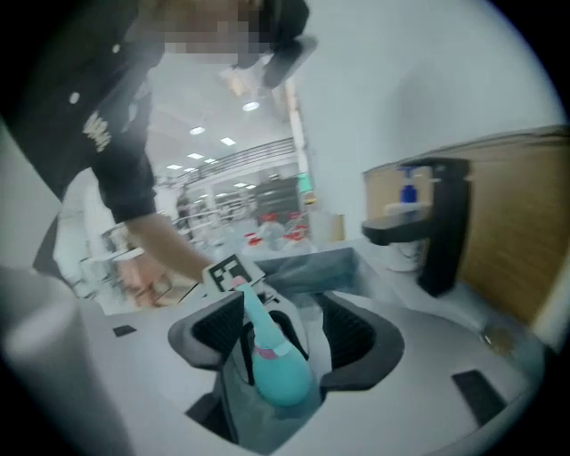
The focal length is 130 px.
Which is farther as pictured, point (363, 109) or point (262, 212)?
point (262, 212)

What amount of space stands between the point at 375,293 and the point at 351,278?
11.9 cm

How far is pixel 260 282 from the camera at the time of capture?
7.91 inches

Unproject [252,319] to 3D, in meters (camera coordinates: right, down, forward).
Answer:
(-0.029, 0.088, 0.109)

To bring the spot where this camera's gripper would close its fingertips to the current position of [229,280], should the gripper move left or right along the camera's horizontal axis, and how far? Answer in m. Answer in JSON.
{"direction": "left", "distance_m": 0.073}

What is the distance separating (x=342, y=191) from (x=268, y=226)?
0.66 metres

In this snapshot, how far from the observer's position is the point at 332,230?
3.578ft

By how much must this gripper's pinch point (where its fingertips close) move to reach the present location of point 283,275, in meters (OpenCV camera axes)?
(0.008, 0.084, 0.248)

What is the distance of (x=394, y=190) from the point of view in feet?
1.00

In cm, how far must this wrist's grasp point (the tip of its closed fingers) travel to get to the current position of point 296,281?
26.9

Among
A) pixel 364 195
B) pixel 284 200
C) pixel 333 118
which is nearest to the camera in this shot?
pixel 364 195

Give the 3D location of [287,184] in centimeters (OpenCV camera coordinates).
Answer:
(4.0, -39.8, 128.7)

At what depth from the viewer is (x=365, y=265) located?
25.7cm

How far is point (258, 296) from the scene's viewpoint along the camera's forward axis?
0.18 metres

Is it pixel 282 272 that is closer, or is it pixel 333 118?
pixel 282 272

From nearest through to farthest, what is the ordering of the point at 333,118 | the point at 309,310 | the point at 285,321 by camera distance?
the point at 285,321 → the point at 309,310 → the point at 333,118

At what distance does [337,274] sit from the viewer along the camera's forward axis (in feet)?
1.10

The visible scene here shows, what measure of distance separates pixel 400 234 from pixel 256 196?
134.1 centimetres

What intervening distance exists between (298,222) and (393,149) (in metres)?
0.95

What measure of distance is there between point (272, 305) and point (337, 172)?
914 mm

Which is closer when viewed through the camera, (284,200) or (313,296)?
(313,296)

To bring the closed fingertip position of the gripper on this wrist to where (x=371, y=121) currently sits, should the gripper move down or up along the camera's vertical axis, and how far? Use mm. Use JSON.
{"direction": "up", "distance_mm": 390}

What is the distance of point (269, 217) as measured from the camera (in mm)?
1205

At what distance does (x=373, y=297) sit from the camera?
0.22 metres

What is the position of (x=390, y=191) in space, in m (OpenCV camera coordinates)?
(0.312, -0.097, 0.325)

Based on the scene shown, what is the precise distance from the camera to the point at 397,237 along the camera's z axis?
0.312 feet

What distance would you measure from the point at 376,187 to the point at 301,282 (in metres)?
0.40
